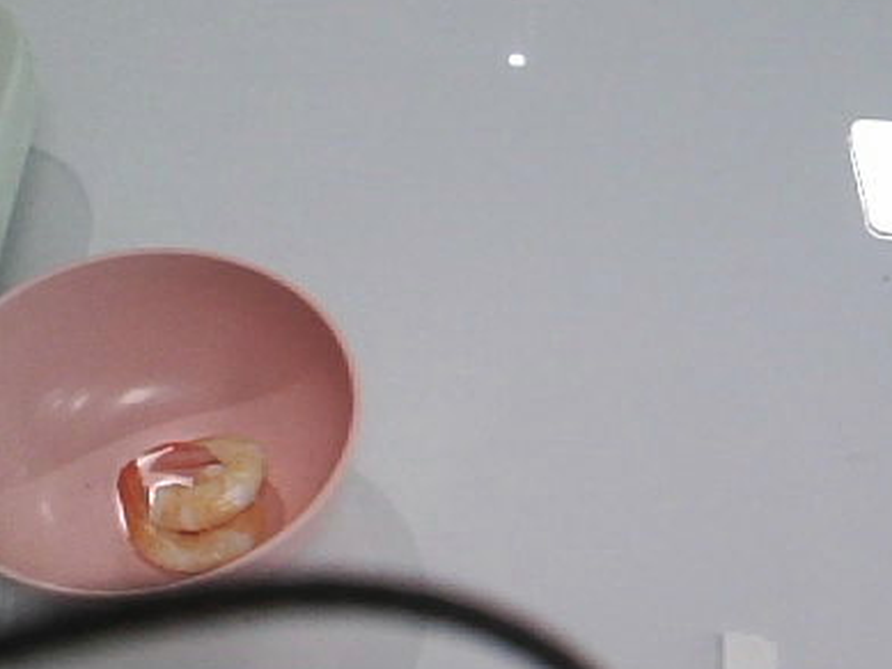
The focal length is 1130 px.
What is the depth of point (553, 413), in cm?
44.3
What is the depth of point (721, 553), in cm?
41.5
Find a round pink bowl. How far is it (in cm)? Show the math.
Location: (118, 356)
Opposite edges: (102, 257), (165, 585)
Span in pixels = sqrt((165 - 102)^2 + (585 - 257)^2) = 334 px
True span ≈ 11.4 cm
Distance = focal length * true span / span in pixels = 1130 * 11.4 / 334 = 38.6 cm
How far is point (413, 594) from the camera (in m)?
0.395
